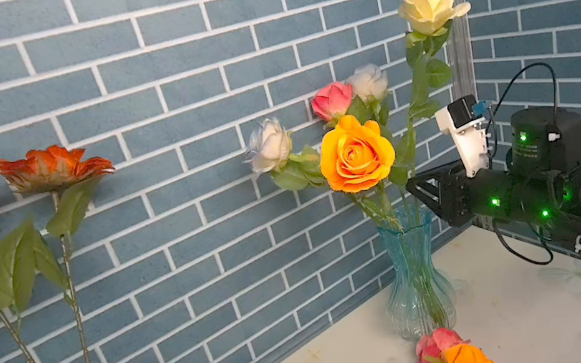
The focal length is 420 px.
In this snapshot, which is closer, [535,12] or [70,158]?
[70,158]

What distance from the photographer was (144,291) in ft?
2.03

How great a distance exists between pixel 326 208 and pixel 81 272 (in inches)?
14.71

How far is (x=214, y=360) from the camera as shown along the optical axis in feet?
2.27

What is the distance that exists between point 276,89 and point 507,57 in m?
0.45

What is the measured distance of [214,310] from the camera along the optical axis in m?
0.68

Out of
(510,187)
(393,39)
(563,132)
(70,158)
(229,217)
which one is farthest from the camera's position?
(393,39)

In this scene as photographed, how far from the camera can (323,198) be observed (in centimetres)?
74.2

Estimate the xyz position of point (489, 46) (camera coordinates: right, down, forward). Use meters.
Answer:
(0.393, -0.248, 0.772)

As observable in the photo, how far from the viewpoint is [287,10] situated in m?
0.66

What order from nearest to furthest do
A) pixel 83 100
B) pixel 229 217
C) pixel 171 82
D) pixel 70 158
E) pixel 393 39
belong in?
pixel 70 158, pixel 83 100, pixel 171 82, pixel 229 217, pixel 393 39

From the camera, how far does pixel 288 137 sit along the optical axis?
0.54 m

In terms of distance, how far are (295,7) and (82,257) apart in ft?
1.48

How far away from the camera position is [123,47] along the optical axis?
565 millimetres

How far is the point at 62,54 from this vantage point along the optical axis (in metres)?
0.54

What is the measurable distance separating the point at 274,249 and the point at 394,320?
0.22m

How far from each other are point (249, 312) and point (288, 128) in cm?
28.7

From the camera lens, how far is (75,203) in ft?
1.53

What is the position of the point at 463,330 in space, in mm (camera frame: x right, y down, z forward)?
(275, 220, 634)

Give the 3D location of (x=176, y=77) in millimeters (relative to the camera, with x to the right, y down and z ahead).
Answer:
(-152, -135, 601)

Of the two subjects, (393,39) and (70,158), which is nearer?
(70,158)

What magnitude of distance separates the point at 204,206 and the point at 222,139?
9.6cm
